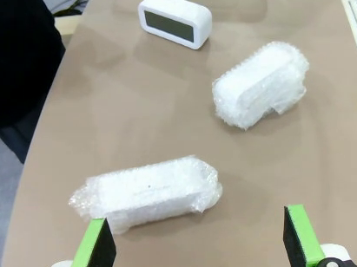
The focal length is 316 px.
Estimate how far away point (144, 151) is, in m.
0.486
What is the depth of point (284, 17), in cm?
61.8
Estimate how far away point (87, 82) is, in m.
0.557
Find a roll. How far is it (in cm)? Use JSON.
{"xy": [146, 194], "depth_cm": 37.1}
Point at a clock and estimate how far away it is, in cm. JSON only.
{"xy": [175, 20], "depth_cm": 54.0}
